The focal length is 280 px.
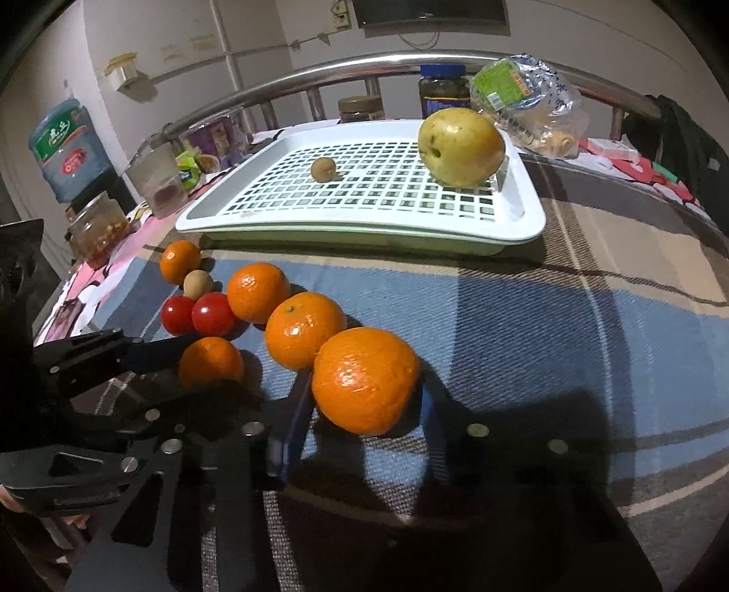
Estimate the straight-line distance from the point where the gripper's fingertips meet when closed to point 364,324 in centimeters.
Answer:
3.5

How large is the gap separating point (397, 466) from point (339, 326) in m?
0.068

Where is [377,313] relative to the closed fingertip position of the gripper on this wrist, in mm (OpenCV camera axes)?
(7, -31, 28)

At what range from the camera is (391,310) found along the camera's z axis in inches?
6.19

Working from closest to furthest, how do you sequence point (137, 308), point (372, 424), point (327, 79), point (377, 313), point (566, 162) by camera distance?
1. point (372, 424)
2. point (377, 313)
3. point (137, 308)
4. point (566, 162)
5. point (327, 79)

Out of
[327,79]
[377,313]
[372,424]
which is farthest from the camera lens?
[327,79]

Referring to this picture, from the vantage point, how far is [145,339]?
0.580 ft

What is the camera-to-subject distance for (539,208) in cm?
14.6

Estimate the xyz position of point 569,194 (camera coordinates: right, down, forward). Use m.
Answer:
(0.211, -0.112, 0.211)

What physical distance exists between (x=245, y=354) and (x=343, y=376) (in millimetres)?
85

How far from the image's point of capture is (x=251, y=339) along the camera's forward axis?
0.527ft

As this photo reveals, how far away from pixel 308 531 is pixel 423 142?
0.843 feet

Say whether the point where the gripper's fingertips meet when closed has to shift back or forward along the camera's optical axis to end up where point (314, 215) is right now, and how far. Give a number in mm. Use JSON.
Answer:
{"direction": "forward", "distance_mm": 38}

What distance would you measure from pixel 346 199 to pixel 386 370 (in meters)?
0.176

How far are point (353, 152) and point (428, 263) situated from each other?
0.718ft

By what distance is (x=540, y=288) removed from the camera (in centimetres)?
14.7

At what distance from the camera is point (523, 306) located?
14.2 cm

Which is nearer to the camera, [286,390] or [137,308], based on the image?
[286,390]

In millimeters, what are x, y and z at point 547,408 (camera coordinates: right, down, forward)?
(86, 49, 103)

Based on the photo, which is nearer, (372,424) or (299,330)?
(372,424)

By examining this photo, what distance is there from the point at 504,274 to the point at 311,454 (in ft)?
0.490

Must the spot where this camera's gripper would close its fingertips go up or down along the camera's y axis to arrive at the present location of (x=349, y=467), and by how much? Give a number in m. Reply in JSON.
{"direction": "down", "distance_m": 0.034}

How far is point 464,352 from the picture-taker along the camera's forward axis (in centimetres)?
13.2

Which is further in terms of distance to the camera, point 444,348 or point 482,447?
point 444,348

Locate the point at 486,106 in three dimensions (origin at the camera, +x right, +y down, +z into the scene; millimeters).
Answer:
(173, -275, 289)

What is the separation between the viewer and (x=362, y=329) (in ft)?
0.362

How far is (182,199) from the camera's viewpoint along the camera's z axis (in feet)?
1.189
